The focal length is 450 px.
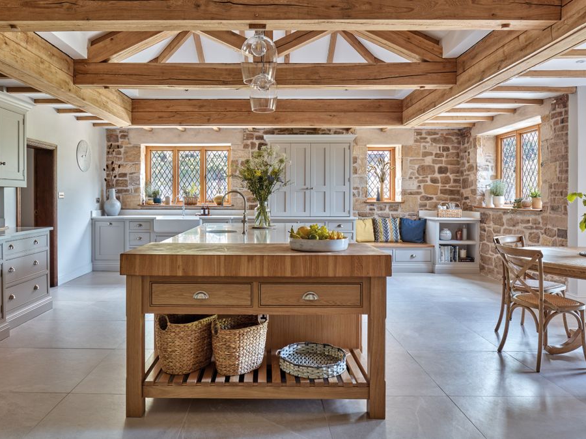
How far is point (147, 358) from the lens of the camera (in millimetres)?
3078

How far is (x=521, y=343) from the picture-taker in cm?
392

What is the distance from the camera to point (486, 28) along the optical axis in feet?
9.86

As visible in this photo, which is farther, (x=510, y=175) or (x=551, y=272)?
(x=510, y=175)

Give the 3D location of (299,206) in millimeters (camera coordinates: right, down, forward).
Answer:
(90, -216, 7437)

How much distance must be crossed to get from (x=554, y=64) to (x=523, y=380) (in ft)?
9.76

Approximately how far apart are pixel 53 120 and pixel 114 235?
2.17 metres

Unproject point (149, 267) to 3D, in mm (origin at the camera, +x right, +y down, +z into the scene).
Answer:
(-762, 255, 2304)

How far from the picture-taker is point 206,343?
2.65m

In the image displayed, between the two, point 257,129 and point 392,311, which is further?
point 257,129

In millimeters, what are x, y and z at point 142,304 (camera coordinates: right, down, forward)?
(-818, 464, 2363)

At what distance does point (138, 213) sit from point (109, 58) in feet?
12.8

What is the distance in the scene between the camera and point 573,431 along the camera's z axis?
2.44 metres

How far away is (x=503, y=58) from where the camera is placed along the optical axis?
370cm

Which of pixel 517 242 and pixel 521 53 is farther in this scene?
pixel 517 242

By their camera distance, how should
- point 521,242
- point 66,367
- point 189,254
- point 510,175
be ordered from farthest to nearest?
1. point 510,175
2. point 521,242
3. point 66,367
4. point 189,254

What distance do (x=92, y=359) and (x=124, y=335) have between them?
1.91 feet

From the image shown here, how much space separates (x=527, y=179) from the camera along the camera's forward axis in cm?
685

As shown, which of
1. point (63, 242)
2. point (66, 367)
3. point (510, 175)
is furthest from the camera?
point (510, 175)

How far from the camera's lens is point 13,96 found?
431 cm

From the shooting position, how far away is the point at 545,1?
9.67 feet

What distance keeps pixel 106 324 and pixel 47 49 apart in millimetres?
2566

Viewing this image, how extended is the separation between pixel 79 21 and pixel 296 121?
12.1ft
